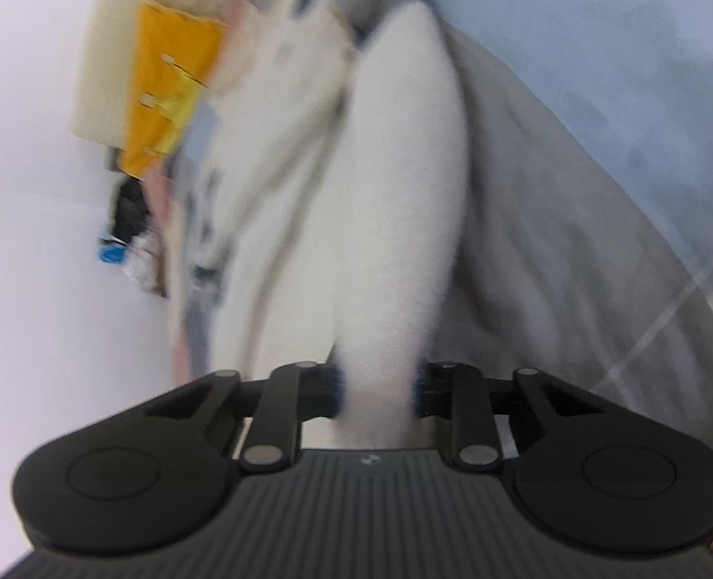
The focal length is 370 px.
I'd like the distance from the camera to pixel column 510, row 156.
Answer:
15.3 cm
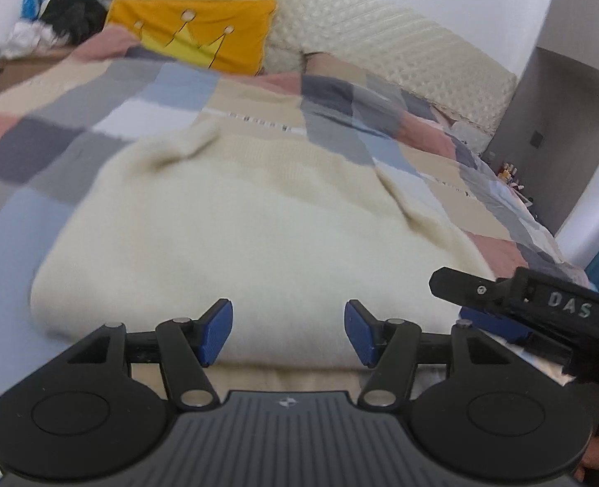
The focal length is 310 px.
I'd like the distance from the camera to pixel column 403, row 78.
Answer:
114.6 cm
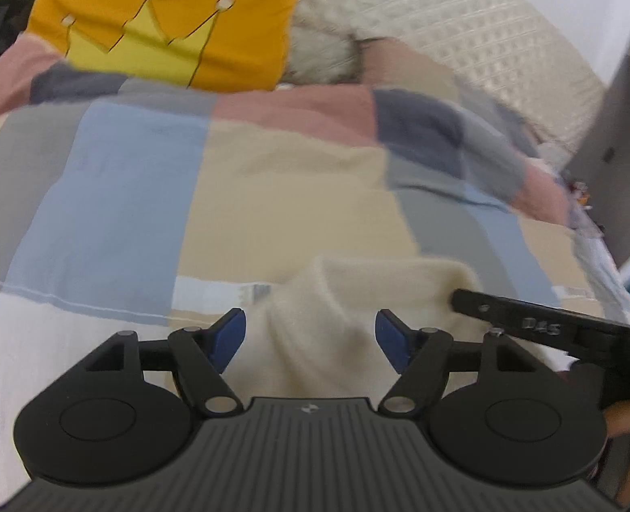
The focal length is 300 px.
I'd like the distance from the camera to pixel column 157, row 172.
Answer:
25.6 cm
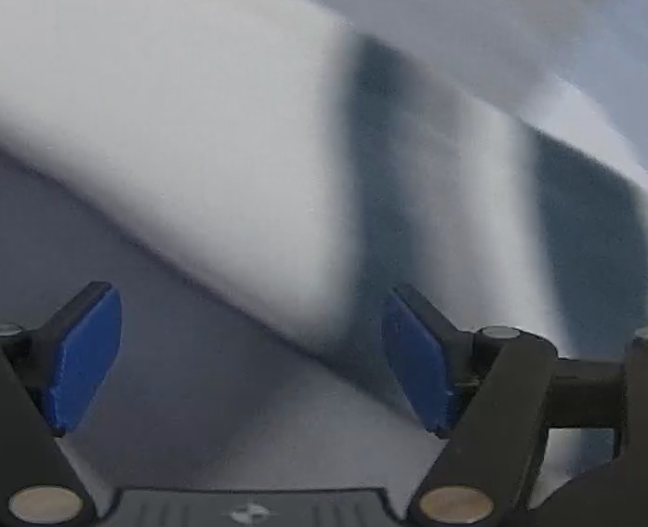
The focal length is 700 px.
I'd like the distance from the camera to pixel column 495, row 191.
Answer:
28.9 cm
